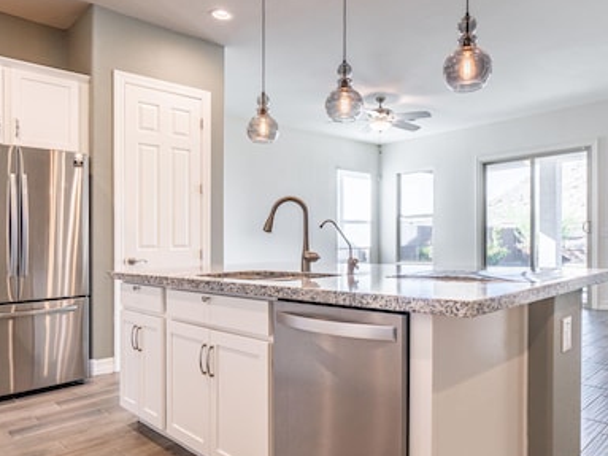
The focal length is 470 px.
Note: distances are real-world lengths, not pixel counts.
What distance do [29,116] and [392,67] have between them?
339cm

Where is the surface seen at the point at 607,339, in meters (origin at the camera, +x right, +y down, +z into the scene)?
(3.04, 1.11, 4.40)

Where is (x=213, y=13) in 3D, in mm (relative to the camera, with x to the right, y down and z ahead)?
(-715, -1749, 3943)

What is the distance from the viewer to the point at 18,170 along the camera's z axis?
344cm

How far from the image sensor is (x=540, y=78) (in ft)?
17.2

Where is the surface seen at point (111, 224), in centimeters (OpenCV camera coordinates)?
(-150, -3, 393)

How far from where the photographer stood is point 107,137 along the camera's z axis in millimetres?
3930

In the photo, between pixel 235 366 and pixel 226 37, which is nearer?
pixel 235 366

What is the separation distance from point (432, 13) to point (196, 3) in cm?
190

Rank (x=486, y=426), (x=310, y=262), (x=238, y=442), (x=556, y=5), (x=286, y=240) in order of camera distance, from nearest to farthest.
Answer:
(x=486, y=426) → (x=238, y=442) → (x=310, y=262) → (x=556, y=5) → (x=286, y=240)

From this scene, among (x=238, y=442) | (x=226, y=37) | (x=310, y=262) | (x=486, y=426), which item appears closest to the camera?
(x=486, y=426)

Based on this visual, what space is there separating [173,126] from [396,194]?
5634mm

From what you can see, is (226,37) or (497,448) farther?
(226,37)

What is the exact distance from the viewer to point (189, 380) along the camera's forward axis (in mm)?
2180

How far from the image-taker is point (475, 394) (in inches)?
54.9

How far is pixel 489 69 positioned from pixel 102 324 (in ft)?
11.1

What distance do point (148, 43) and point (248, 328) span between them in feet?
10.6

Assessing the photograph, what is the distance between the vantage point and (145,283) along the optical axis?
2477mm

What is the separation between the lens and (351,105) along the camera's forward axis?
2.86m

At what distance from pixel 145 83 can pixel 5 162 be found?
1247mm

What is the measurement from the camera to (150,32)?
13.7 ft

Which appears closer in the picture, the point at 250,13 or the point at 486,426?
the point at 486,426

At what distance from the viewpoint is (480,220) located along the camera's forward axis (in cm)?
759
